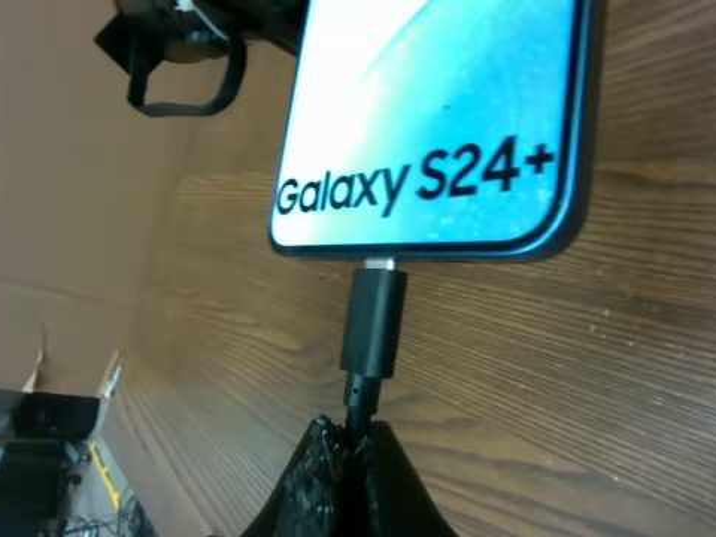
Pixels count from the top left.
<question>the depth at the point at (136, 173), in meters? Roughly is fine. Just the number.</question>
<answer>0.78</answer>
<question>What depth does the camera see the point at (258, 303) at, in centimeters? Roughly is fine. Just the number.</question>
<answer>52</answer>
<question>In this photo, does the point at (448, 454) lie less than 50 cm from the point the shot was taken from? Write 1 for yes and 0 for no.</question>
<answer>1</answer>
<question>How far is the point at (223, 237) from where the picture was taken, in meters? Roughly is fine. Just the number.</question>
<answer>0.63</answer>
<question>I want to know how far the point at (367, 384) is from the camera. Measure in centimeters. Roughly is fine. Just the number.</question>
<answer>9</answer>
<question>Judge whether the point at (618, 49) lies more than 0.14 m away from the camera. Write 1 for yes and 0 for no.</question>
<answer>1</answer>
